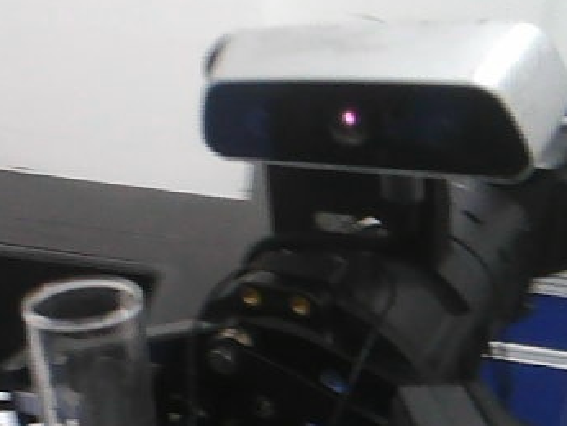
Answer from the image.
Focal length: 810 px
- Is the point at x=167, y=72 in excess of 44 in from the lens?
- Yes.
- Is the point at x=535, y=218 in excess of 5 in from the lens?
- Yes.
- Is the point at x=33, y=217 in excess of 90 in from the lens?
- No.
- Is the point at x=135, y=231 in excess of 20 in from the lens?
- Yes.
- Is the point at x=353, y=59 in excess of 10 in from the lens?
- No.
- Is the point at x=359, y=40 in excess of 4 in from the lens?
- Yes.
